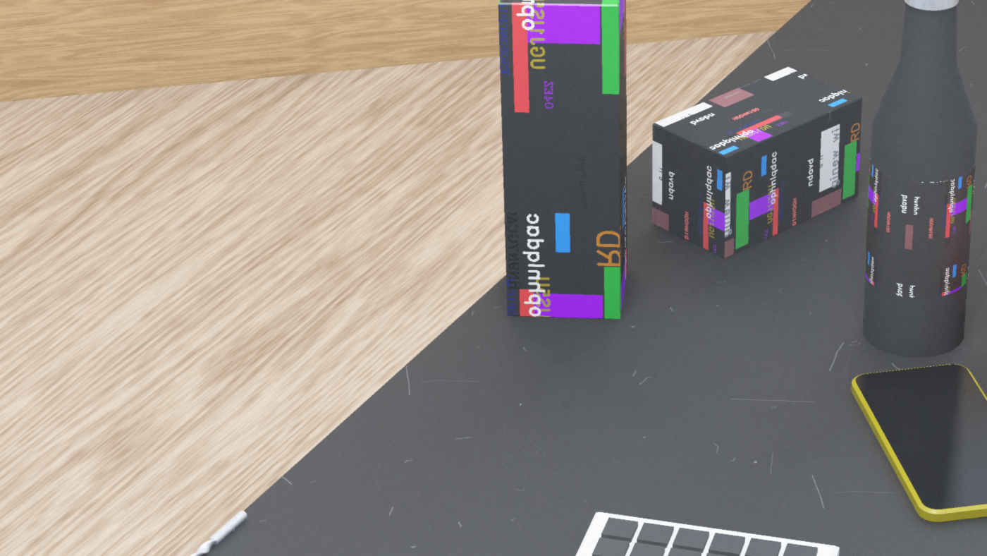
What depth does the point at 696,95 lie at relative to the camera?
393.2 centimetres

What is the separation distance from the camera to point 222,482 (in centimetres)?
307.2

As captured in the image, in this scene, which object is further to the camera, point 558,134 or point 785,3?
point 785,3

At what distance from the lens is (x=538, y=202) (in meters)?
1.600

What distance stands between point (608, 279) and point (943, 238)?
20.4cm

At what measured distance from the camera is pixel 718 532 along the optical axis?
141.0cm

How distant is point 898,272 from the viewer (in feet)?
5.123

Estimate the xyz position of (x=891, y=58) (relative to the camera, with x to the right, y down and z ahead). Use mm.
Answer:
(287, -158, 1952)

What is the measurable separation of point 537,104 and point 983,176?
369mm

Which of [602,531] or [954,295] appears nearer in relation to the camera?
[602,531]

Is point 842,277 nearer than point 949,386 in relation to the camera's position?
No

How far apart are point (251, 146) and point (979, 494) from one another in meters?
2.476

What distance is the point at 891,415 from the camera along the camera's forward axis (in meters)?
1.515

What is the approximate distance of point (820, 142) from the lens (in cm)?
171.8

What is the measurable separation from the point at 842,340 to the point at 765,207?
13.3 cm

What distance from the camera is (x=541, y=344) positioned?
1.611m

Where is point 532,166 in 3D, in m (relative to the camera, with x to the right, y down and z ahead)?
(0.023, -0.066, 1.589)
